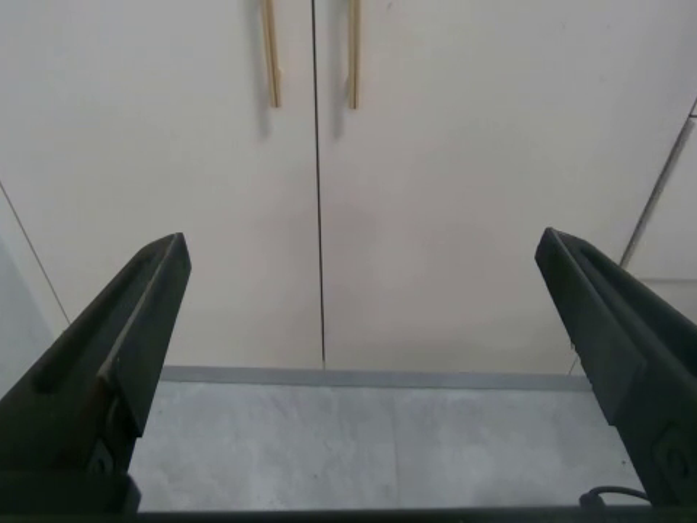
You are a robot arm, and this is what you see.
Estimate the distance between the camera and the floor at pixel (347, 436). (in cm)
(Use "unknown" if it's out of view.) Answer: 78.4 centimetres
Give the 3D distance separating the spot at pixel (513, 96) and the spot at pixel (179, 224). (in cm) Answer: 41.6 centimetres
